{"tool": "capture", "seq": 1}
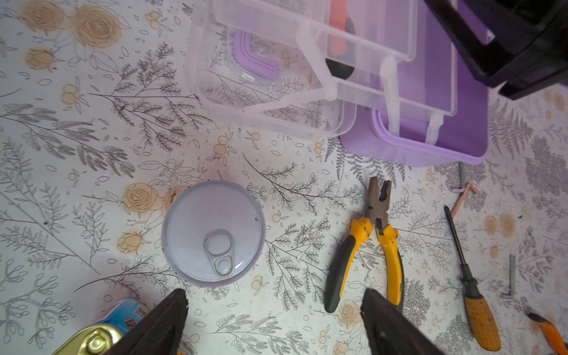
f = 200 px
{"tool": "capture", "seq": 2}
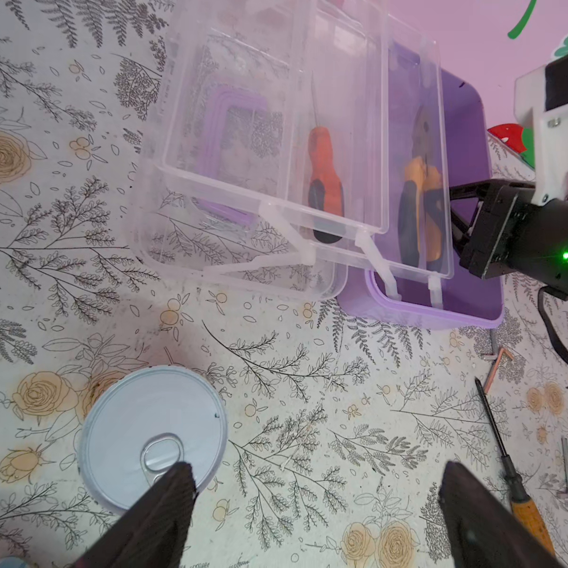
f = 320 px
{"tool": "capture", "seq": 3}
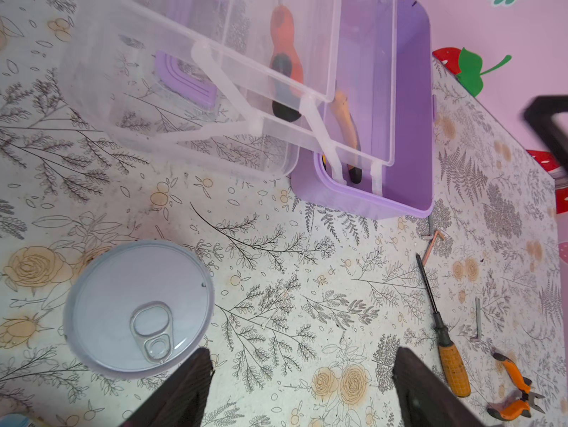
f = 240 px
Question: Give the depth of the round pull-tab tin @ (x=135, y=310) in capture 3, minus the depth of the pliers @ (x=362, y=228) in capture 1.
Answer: -9.2 cm

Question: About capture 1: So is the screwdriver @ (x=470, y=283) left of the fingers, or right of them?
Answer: right

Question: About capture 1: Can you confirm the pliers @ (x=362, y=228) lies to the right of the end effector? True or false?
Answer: true

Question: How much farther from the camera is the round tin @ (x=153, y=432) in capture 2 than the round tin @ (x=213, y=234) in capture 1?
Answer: 2.9 cm

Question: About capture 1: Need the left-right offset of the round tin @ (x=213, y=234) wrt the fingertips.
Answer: 4.5 cm to the left

